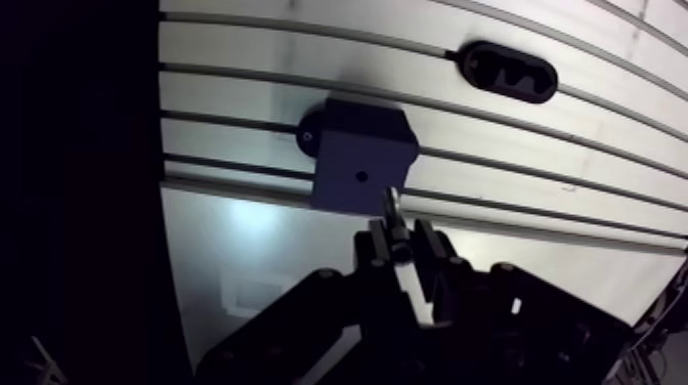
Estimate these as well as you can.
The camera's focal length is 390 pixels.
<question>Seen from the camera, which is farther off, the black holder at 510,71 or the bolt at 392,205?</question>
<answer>As for the black holder at 510,71 and the bolt at 392,205, the farther away is the black holder.</answer>
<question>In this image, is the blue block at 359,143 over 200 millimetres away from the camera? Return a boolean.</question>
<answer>True</answer>
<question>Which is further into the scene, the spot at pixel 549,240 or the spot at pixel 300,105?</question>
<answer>Of the pair the spot at pixel 549,240 and the spot at pixel 300,105, the one farther out is the spot at pixel 549,240.</answer>
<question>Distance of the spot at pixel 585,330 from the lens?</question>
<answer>The estimated depth of the spot at pixel 585,330 from the camera is 94 millimetres.</answer>
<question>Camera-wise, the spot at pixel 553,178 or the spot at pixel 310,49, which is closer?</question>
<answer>Of the two, the spot at pixel 553,178 and the spot at pixel 310,49, the one nearest the camera is the spot at pixel 310,49.</answer>
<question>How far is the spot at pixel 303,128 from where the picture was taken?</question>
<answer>Relative to the camera, the spot at pixel 303,128 sits at a depth of 362 millimetres.</answer>
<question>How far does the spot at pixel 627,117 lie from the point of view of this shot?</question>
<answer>Relative to the camera, the spot at pixel 627,117 sits at a depth of 345 millimetres.</answer>
